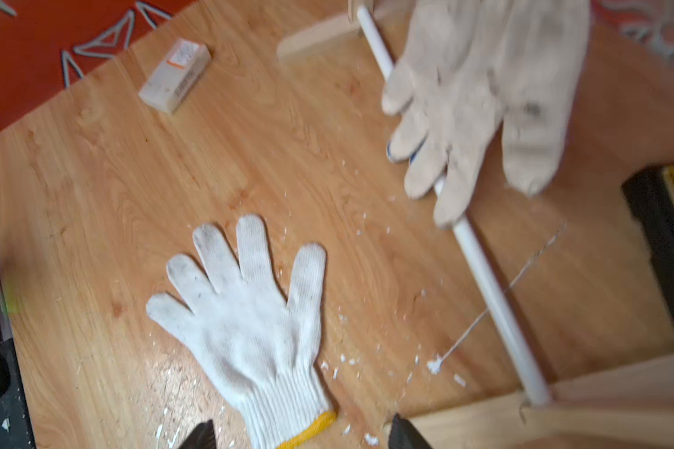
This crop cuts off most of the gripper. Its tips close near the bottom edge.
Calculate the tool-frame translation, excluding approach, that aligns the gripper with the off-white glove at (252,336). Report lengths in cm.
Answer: 4.8 cm to the left, 9.6 cm down
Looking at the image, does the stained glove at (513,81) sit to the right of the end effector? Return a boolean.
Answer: true
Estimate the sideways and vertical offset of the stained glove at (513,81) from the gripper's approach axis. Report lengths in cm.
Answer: 11.3 cm to the right, 9.6 cm up
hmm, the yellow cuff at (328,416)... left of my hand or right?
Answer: right
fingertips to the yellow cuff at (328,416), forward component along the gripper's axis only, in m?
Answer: 0.104 m
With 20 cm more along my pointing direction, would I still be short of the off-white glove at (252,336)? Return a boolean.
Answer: false
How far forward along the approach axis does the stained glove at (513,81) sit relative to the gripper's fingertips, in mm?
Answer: 127 mm
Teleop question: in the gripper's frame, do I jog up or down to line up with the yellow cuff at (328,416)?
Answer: down
